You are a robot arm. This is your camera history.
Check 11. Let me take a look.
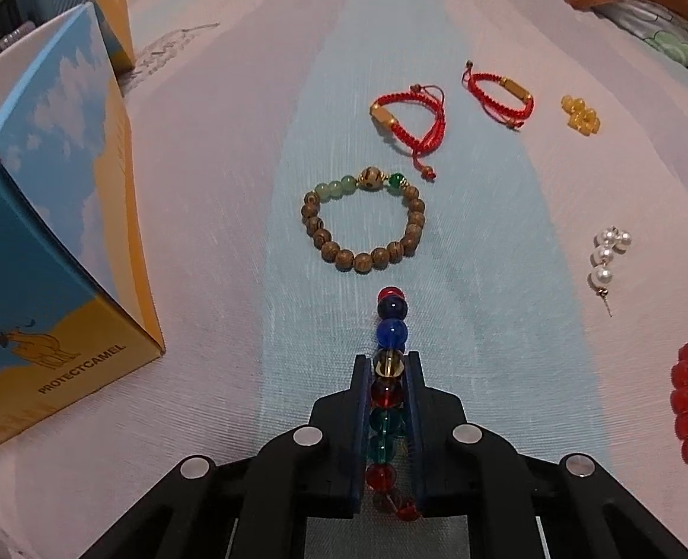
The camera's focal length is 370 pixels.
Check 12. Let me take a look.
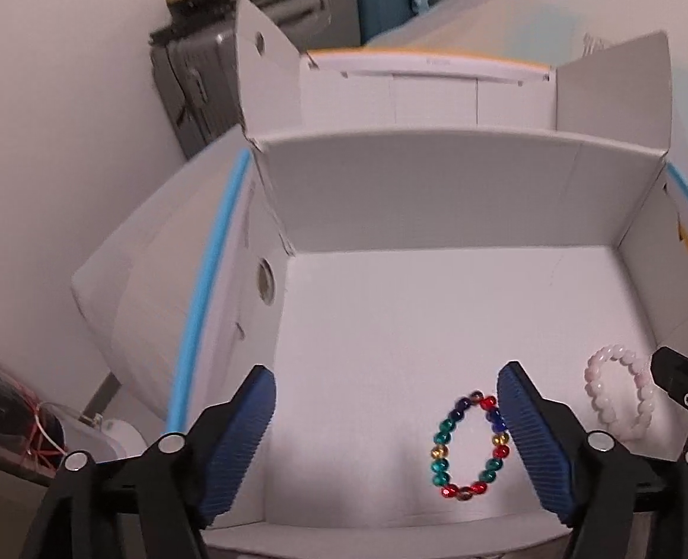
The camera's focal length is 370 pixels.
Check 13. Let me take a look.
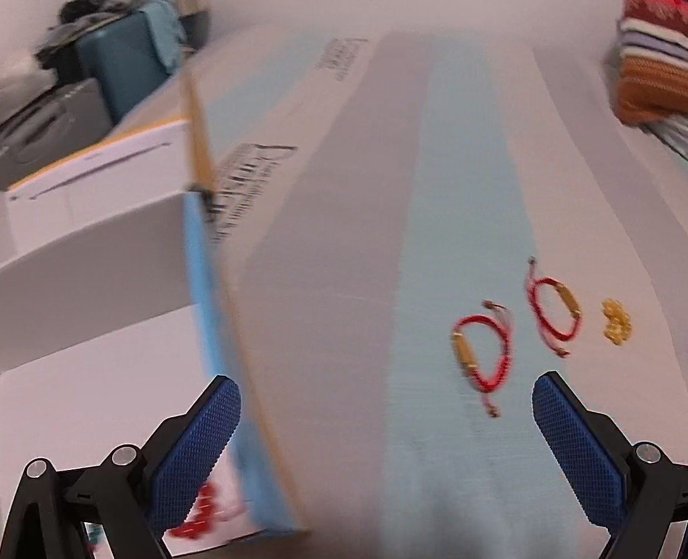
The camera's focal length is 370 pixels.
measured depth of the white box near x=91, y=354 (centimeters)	29.5
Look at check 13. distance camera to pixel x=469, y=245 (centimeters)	36.2
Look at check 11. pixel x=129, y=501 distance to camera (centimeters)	11.3
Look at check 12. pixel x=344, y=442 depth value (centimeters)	22.9
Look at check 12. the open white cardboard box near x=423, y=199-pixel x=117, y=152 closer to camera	open white cardboard box near x=423, y=199
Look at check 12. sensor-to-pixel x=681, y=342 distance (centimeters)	19.4
